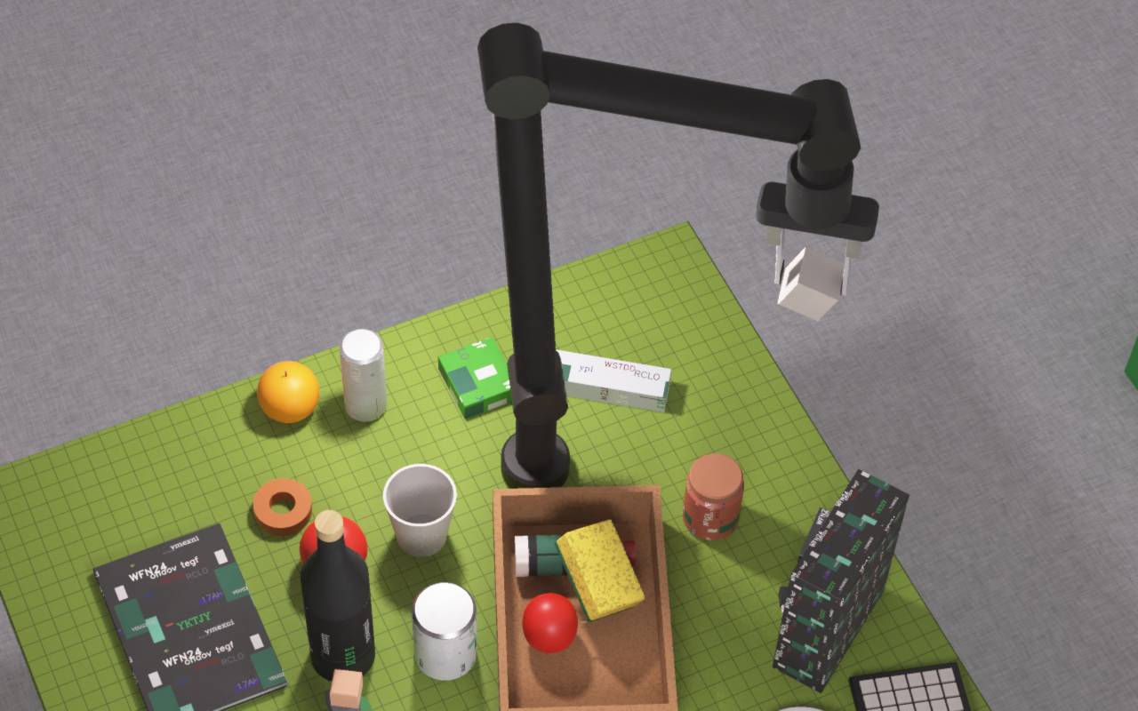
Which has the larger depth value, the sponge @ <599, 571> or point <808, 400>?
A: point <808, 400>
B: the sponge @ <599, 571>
A: point <808, 400>
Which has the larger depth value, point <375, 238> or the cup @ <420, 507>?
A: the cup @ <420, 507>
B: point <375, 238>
B: point <375, 238>
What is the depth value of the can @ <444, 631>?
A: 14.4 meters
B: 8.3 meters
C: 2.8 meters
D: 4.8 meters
C: 2.8 meters
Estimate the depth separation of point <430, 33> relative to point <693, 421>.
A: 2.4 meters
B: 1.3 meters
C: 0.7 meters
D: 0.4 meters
B: 1.3 meters
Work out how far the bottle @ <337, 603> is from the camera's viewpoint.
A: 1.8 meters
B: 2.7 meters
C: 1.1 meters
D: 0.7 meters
B: 2.7 meters
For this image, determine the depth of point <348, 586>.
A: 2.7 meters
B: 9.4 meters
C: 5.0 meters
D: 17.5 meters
A: 2.7 meters
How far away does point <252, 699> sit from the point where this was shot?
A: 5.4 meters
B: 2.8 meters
B: 2.8 meters
